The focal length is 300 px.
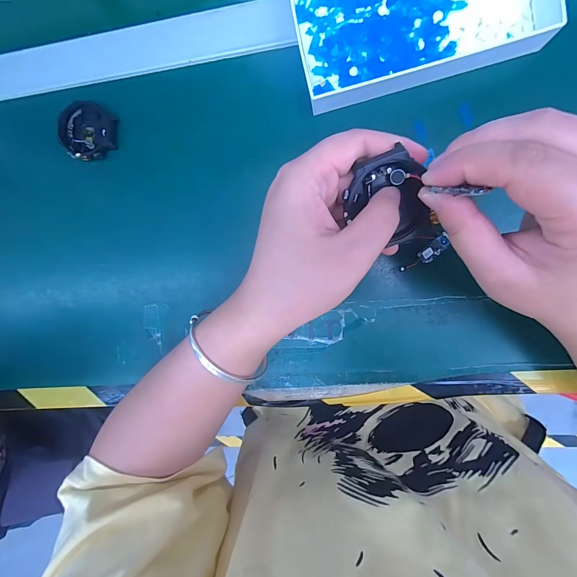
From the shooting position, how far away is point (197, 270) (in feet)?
0.90

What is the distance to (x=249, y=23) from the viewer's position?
0.26 m

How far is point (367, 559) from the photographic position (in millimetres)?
172

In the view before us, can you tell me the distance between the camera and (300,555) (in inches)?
6.86

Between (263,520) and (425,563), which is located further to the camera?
(263,520)

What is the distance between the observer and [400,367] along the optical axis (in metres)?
0.25

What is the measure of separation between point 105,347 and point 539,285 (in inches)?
13.18

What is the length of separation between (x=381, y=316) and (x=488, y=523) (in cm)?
14.9

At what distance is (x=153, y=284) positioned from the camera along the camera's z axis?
279mm

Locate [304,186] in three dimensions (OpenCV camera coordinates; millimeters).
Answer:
(8, -50, 147)

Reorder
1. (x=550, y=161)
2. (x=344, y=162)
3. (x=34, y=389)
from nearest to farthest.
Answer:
(x=550, y=161) < (x=344, y=162) < (x=34, y=389)

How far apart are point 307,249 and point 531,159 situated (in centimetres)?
9.5

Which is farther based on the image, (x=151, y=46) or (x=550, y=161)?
(x=151, y=46)

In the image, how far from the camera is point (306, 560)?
6.75 inches

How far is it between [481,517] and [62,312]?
382 mm

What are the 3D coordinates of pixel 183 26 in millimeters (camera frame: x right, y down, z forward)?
(-94, -234, 267)

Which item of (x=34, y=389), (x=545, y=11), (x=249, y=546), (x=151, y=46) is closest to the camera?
(x=249, y=546)

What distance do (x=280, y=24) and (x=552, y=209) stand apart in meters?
0.26

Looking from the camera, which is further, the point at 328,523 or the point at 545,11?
the point at 545,11

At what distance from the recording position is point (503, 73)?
0.23 metres

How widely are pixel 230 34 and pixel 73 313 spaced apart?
0.29m

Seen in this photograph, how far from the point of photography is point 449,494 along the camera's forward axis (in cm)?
21.3

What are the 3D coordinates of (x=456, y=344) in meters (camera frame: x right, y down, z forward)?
(0.138, 0.046, 0.247)
